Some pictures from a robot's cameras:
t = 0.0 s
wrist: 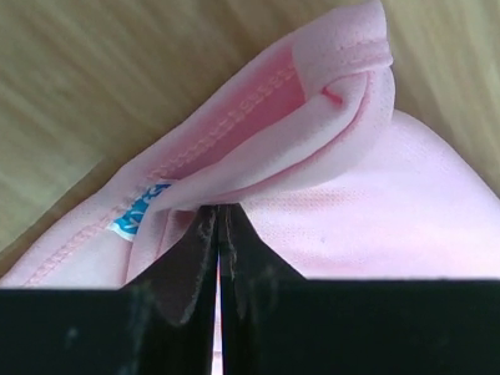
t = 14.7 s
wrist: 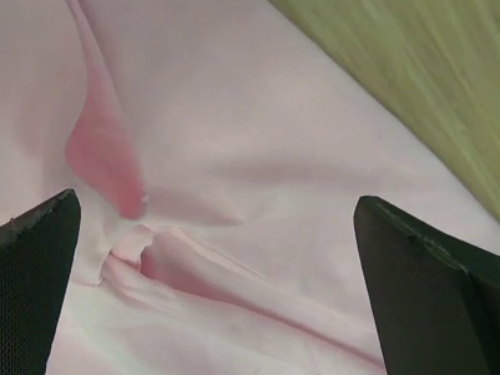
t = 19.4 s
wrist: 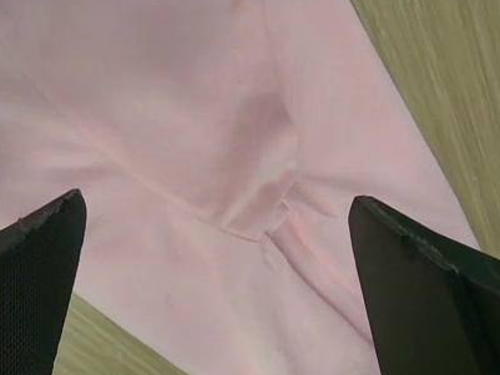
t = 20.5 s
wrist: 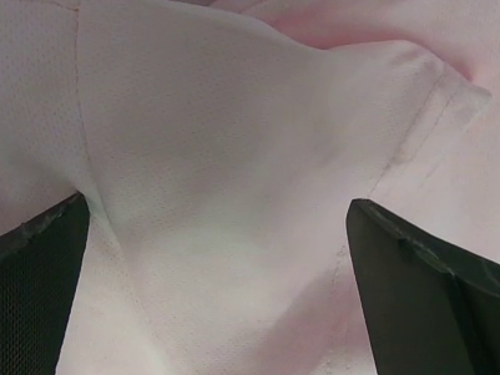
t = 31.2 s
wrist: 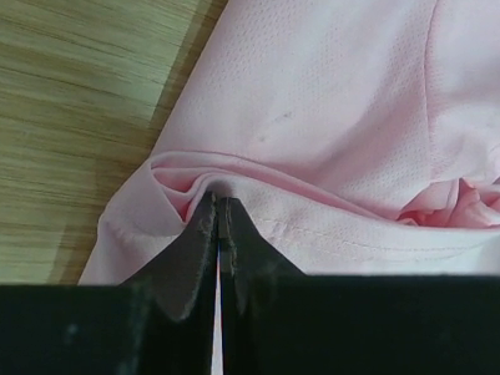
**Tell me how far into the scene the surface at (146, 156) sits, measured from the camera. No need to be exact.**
About 138 millimeters.

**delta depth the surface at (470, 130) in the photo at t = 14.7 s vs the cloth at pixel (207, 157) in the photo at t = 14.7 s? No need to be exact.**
About 66 millimeters.

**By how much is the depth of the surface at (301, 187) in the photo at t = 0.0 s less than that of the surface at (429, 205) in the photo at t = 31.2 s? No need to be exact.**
55 millimeters.

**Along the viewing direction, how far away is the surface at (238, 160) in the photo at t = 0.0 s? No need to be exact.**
About 129 millimeters.

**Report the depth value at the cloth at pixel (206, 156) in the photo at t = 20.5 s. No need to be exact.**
About 147 millimeters.

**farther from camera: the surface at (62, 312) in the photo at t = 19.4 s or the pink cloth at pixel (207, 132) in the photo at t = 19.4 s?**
The pink cloth at pixel (207, 132) in the photo at t = 19.4 s.

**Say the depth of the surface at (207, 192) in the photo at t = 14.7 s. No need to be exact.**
About 236 millimeters.

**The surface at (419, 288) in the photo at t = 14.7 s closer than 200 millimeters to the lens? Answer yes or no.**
Yes.

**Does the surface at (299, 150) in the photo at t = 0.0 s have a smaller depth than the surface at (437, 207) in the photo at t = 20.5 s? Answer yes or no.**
Yes.

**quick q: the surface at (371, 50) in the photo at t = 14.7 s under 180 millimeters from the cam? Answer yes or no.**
No.

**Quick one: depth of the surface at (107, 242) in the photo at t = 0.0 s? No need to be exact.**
About 144 millimeters.

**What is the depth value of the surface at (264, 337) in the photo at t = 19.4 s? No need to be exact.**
About 357 millimeters.

